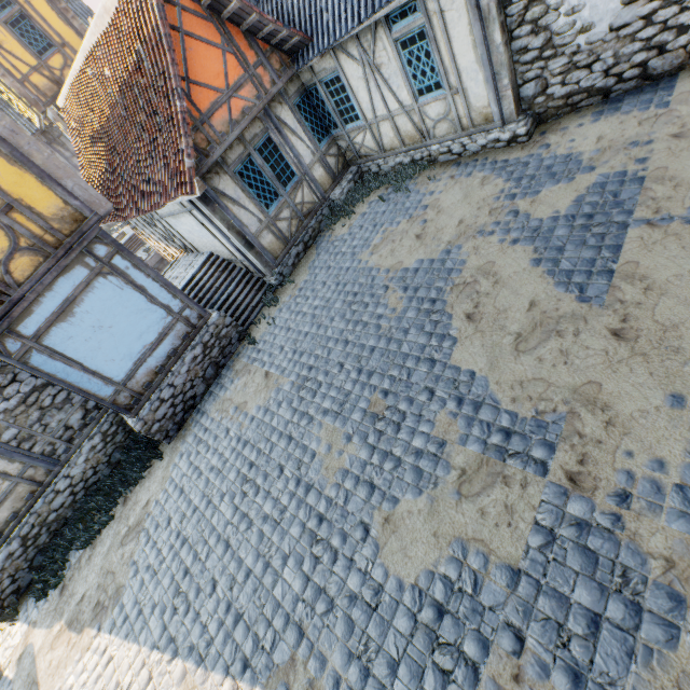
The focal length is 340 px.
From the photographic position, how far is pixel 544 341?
4.92 meters

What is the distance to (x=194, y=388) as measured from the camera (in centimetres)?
858

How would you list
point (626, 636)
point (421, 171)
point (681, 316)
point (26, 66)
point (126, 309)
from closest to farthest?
point (626, 636) < point (681, 316) < point (126, 309) < point (421, 171) < point (26, 66)

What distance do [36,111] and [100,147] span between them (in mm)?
8442

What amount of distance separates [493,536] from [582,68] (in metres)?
8.63

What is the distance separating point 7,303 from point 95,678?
6592 millimetres

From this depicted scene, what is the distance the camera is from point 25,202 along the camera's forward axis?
6.18 metres

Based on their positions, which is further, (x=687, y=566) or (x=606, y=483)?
(x=606, y=483)

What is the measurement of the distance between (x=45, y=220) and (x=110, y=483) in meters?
6.15

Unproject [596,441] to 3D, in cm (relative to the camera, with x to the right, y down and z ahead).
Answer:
(288, 110, 395)

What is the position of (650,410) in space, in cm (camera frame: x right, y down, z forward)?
(341, 73, 385)

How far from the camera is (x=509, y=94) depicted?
286 inches

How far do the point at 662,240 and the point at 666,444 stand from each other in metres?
2.99

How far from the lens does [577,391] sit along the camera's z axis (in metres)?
4.34

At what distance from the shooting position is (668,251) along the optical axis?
4.71 metres

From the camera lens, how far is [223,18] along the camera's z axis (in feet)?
23.6

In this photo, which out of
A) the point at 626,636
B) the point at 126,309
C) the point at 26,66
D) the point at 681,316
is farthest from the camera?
the point at 26,66

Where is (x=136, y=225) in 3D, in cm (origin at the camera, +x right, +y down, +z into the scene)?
(-711, -406, 1177)

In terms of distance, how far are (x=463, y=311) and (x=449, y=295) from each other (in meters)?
0.50

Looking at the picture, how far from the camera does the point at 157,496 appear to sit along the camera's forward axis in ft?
24.7

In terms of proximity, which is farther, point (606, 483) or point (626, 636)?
point (606, 483)

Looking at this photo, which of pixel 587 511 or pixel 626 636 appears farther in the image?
pixel 587 511

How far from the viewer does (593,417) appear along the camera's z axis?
4.09m
